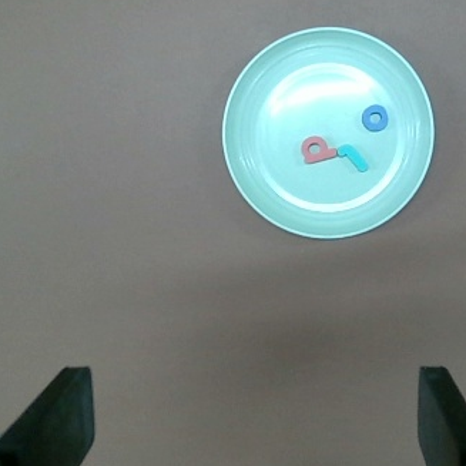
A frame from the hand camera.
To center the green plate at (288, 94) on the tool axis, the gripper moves 6 millimeters right and 102 millimeters up.
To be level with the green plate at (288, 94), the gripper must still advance 382 millimeters.
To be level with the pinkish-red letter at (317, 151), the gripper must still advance 380 millimeters.
